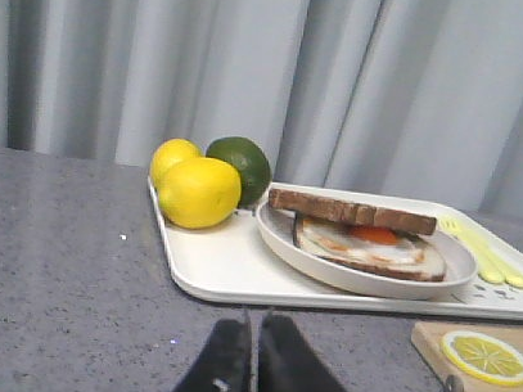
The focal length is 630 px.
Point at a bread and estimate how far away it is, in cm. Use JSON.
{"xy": [330, 208], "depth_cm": 51.0}
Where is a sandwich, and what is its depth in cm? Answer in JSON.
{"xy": [361, 237], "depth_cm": 54.4}
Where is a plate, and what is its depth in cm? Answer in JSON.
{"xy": [407, 292], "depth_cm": 48.0}
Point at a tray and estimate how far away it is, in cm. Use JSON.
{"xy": [224, 262], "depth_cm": 51.3}
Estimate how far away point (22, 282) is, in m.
0.423
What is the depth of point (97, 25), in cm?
68.6
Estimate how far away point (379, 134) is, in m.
0.792
